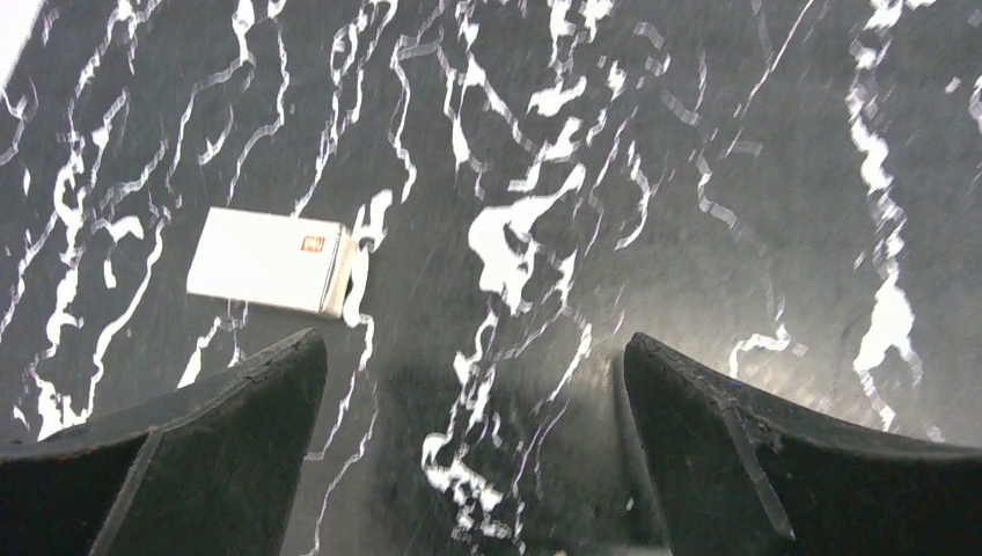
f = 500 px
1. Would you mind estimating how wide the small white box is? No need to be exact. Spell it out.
Three centimetres.
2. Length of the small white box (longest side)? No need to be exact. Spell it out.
Six centimetres.
